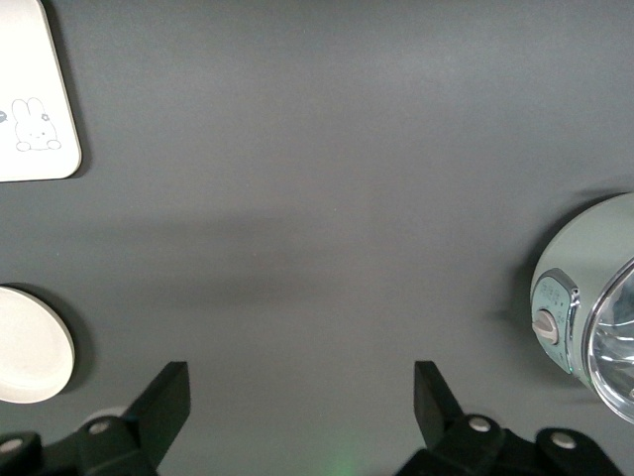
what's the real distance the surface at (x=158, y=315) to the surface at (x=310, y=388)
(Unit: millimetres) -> 252 millimetres
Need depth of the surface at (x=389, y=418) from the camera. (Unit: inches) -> 23.5 inches
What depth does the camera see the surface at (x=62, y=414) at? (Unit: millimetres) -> 630 millimetres
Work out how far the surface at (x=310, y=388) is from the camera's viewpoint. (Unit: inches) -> 23.1 inches
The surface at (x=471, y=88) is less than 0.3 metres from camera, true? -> no
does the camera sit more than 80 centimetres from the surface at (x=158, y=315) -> no
